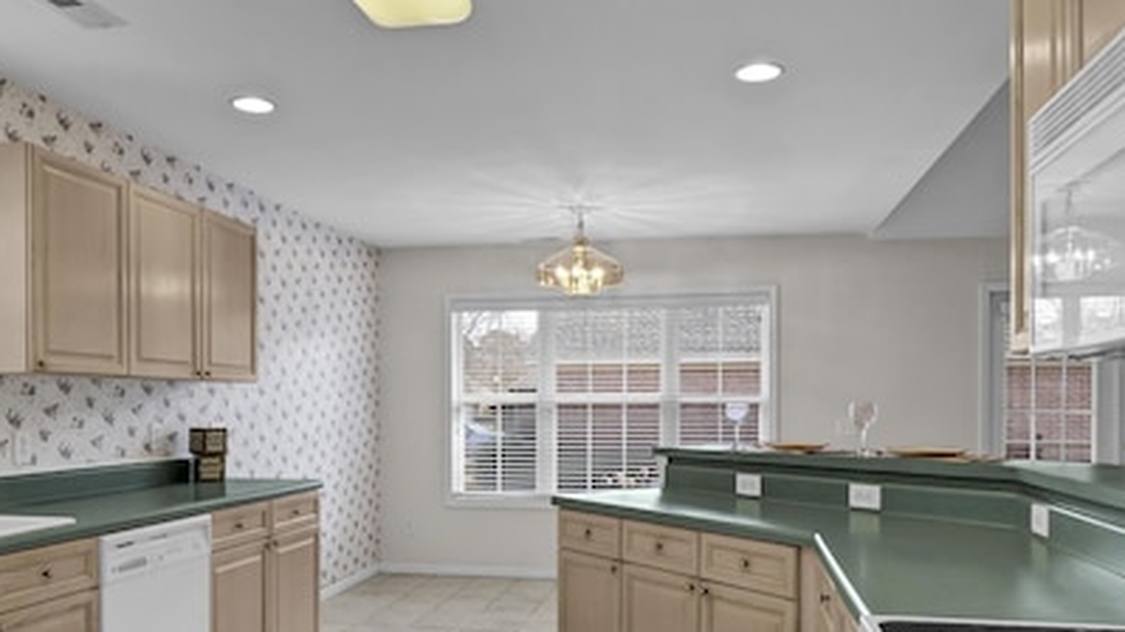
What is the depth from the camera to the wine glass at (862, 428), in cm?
360.9
